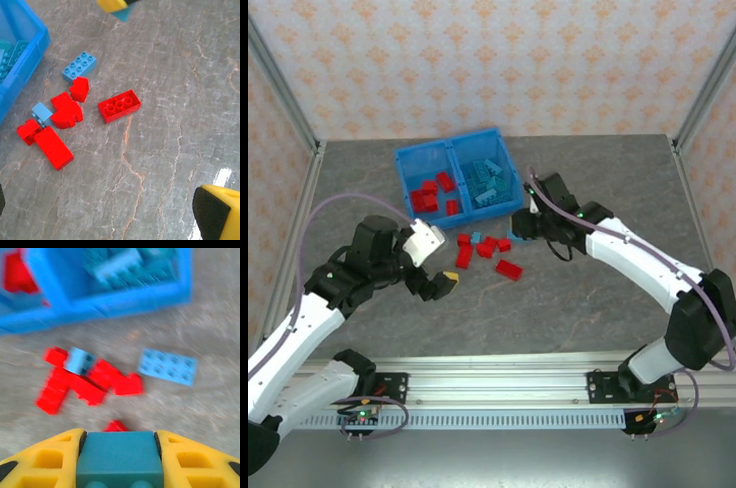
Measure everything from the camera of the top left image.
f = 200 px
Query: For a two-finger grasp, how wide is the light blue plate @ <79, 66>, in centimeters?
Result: ~3.6 cm
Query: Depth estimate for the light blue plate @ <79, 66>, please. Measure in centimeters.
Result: ~35.6 cm
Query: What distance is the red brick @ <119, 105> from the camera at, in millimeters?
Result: ~324 mm
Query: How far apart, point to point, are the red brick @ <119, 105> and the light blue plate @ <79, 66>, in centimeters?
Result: ~10.6 cm
